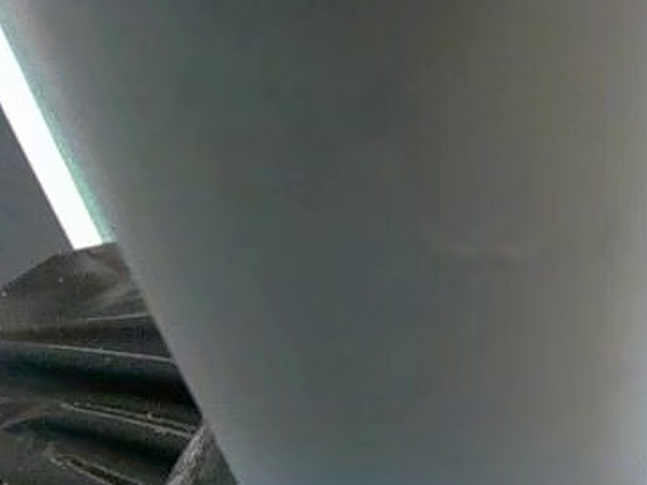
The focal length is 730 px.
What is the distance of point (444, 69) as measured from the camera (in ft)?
0.14

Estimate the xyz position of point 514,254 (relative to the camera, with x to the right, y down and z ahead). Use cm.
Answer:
(1.3, 0.1, 4.8)

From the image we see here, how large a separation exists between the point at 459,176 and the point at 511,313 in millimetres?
12

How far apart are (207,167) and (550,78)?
22 mm

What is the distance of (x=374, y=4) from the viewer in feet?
0.13

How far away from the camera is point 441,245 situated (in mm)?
47

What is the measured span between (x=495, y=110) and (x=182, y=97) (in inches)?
0.74

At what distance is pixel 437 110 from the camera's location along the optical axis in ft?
0.14

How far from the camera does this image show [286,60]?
0.138 feet

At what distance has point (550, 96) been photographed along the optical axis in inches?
1.69

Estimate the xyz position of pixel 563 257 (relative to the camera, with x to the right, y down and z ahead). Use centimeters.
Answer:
(1.6, 0.1, 4.9)

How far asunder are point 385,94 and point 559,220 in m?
0.01

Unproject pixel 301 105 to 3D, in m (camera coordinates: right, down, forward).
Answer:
(-0.001, -0.008, 0.043)

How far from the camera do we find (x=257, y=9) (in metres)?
0.04

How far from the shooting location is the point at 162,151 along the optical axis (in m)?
0.05

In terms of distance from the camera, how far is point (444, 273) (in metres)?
0.05
